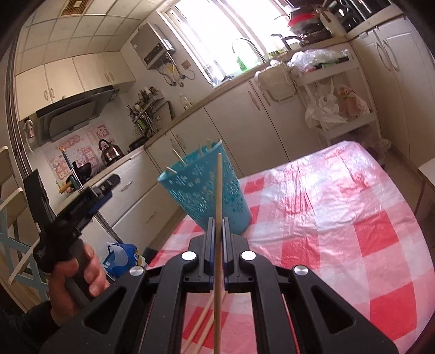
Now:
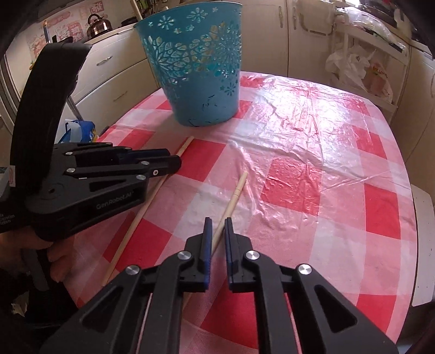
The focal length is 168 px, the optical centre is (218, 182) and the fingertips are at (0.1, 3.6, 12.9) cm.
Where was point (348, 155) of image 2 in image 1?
[337, 210]
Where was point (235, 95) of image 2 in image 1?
[245, 209]
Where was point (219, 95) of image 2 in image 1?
[234, 216]
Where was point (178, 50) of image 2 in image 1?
[196, 196]
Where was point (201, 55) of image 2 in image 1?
[211, 195]
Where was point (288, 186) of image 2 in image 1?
[296, 259]
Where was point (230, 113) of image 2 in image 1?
[246, 223]
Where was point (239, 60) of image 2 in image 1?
[237, 184]
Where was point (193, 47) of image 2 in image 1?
[205, 192]
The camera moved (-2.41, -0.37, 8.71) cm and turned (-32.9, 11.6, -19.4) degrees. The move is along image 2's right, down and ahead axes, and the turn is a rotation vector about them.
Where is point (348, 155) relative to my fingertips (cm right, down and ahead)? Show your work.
Same point in image 1: (337, 210)
Lens distortion: too large to triangulate
Depth ≈ 15.3 cm
Right of the camera ≈ 15.5 cm
Down from the camera ≈ -3.2 cm
From the fingertips = (right, down, depth) − fingertips = (15.5, -3.2, 15.3) − (0.1, 3.6, 12.9) = (15.4, -6.8, 2.4) cm
If I closed now, would that point be between the fingertips? no
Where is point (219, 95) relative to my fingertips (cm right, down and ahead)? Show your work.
Same point in image 1: (234, 216)
Lens distortion: too large to triangulate
Depth ≈ 18.3 cm
Right of the camera ≈ 0.1 cm
Down from the camera ≈ -10.4 cm
From the fingertips = (right, down, depth) − fingertips = (0.1, -10.4, 18.3) − (0.1, 3.6, 12.9) = (0.0, -14.0, 5.4) cm
If I closed now, would that point be between the fingertips? no
